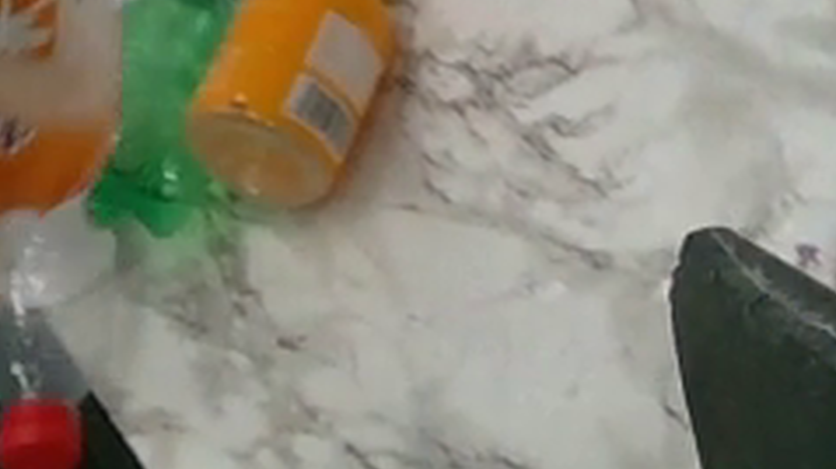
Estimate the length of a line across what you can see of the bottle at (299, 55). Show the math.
Physical size ~ 6.1 cm
Edges: (236, 23), (376, 94)
Size in pixels = sqrt((376 - 236)**2 + (94 - 23)**2) = 157 px
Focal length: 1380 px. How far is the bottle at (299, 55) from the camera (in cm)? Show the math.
Depth = focal length * physical size / size in pixels = 1380 * 6.1 / 157 = 53.6 cm
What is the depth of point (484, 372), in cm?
46.1
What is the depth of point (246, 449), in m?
0.509
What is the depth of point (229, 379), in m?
0.533
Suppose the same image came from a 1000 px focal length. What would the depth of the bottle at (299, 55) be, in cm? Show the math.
Depth = focal length * physical size / size in pixels = 1000 * 6.1 / 157 = 38.9 cm
